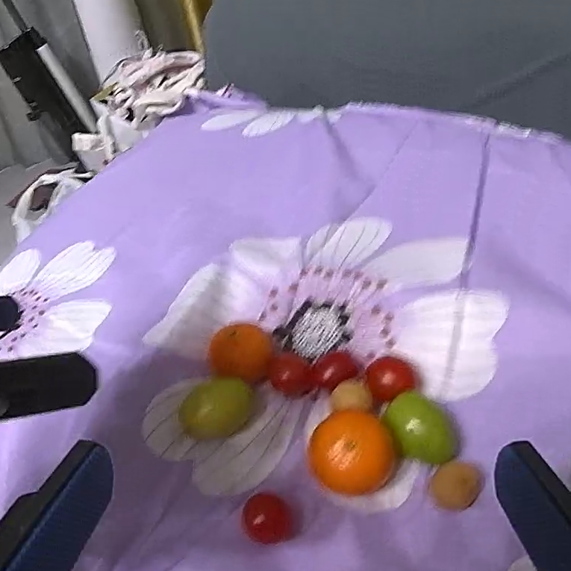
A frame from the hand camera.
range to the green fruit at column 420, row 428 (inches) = 9
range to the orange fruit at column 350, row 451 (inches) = 8
